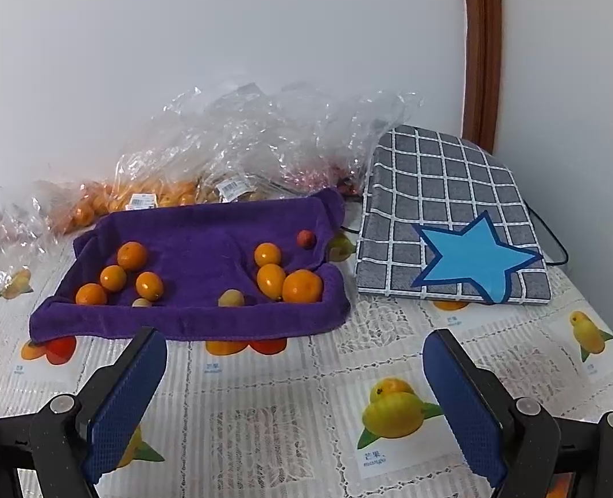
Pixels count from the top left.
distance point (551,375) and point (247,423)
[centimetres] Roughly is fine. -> That's roughly 29 centimetres.
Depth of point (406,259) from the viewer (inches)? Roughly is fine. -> Its depth is about 16 inches.
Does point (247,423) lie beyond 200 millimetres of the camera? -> yes
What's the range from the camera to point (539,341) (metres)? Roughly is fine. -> The camera is 0.31 metres from point (539,341).
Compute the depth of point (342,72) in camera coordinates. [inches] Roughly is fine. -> Maybe 23 inches.
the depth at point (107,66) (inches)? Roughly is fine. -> It's 20 inches away.
